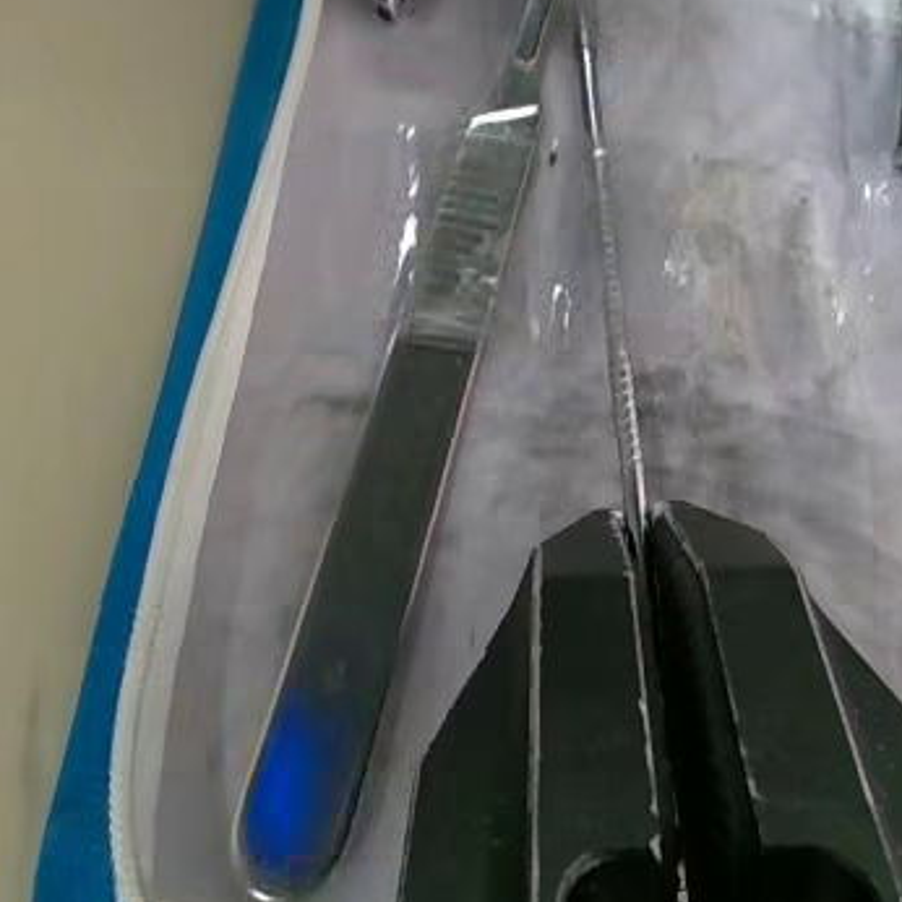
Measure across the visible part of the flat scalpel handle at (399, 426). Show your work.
Real size ≈ 9.7 cm
Edges: (274, 899), (483, 113)
Apparent size = √((483 − 274)² + (899 − 113)²) = 813 px
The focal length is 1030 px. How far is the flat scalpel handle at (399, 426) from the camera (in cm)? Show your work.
Depth = focal length × real size / apparent size = 1030 × 9.7 / 813 = 12.3 cm
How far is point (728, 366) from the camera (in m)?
0.13
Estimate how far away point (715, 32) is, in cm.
14.6
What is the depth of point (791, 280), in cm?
13.2
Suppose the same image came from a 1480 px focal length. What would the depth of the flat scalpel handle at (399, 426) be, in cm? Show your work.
Depth = focal length × real size / apparent size = 1480 × 9.7 / 813 = 17.7 cm
